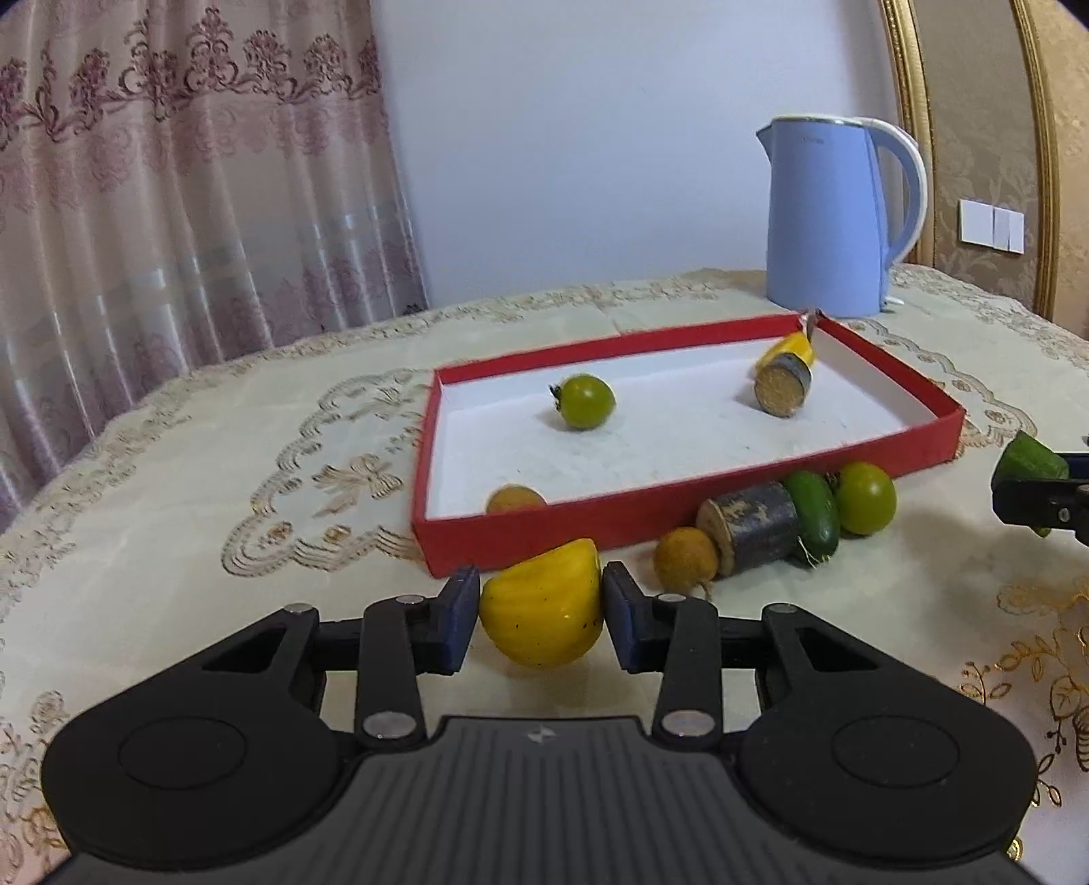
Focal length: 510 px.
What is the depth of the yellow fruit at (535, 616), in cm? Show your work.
Real span ~ 3.2 cm
Edge pixels: (488, 636), (600, 590)
Span in pixels = sqrt((600 - 488)**2 + (636 - 590)**2) = 121 px
Distance from the camera = focal length * real span / span in pixels = 510 * 3.2 / 121 = 13.5 cm
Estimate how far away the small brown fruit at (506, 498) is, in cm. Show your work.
Real span ~ 2.4 cm
Edge pixels: (486, 502), (539, 493)
Span in pixels = sqrt((539 - 486)**2 + (502 - 493)**2) = 54 px
Distance from the camera = focal length * real span / span in pixels = 510 * 2.4 / 54 = 22.7 cm
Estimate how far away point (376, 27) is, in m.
0.98
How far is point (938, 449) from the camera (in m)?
0.23
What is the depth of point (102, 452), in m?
0.45
